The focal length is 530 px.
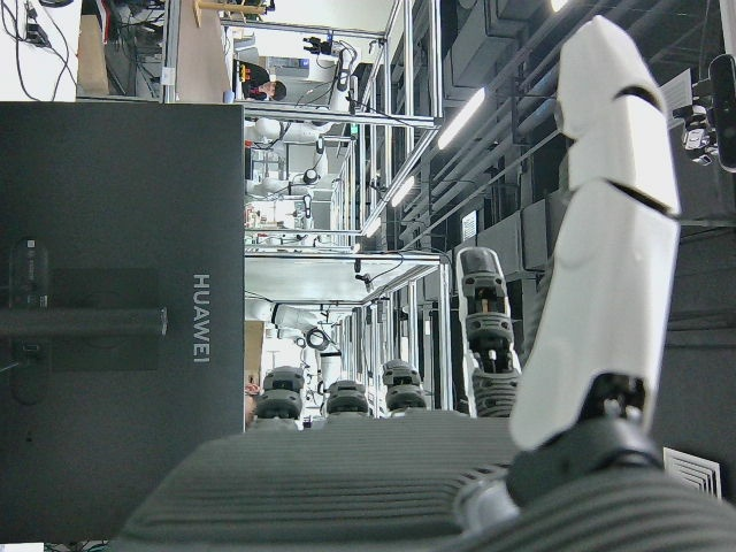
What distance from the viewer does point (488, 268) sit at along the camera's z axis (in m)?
0.223

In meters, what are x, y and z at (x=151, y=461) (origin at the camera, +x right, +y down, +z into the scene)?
(-0.267, 0.222, 0.649)

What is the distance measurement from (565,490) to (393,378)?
170 mm

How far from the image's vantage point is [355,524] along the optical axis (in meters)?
0.073

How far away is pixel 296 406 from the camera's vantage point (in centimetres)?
22.6

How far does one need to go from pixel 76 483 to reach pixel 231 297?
0.951ft

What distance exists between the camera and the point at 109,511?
64.4 cm

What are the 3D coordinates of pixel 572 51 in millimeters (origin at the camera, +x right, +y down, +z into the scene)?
(44, -50, 116)

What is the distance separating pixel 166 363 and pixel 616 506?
65.6cm

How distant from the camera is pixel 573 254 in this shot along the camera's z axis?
0.086m

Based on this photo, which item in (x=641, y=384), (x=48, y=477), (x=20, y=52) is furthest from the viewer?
(x=20, y=52)

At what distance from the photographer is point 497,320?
0.216 meters

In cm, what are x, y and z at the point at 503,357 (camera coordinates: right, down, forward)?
(5.3, 3.1, 21.1)

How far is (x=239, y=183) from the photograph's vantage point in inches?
26.21

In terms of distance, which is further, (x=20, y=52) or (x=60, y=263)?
(x=20, y=52)

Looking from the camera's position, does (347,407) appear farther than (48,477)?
No

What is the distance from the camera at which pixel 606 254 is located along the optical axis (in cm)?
8.2

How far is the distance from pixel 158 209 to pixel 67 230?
10.9cm

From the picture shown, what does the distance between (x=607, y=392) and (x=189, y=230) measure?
2.093 feet

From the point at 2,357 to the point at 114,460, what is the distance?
180 millimetres

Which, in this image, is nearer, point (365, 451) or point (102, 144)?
point (365, 451)

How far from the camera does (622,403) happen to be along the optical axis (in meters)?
0.077

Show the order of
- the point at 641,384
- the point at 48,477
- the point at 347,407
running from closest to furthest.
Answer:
1. the point at 641,384
2. the point at 347,407
3. the point at 48,477
